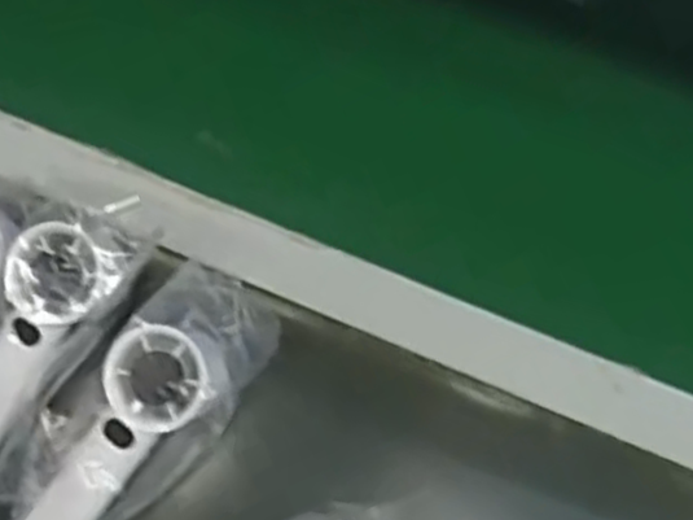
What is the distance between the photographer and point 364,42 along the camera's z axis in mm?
650

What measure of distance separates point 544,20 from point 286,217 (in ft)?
0.735

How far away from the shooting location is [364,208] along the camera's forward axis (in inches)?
25.76

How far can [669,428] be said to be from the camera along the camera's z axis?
57.8 centimetres

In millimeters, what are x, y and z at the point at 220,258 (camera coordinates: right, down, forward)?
(-79, -1, 609)

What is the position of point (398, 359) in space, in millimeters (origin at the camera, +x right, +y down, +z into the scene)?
(31, 60, 599)

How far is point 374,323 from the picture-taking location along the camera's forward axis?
602 millimetres

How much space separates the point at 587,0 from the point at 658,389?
269mm

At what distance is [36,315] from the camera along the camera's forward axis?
0.553 metres

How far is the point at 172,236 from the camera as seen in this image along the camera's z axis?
0.602m

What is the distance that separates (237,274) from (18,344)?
0.137 metres

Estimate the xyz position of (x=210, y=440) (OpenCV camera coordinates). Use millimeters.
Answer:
(-82, 109, 589)

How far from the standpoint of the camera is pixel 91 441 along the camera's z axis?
0.547m

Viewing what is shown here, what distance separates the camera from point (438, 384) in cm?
59.4

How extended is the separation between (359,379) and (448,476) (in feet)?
0.254

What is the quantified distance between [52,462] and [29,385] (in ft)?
0.154

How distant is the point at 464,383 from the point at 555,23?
26.1 centimetres

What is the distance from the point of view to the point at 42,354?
1.825ft

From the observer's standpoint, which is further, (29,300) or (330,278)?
(330,278)

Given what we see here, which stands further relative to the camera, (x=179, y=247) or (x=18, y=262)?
(x=179, y=247)
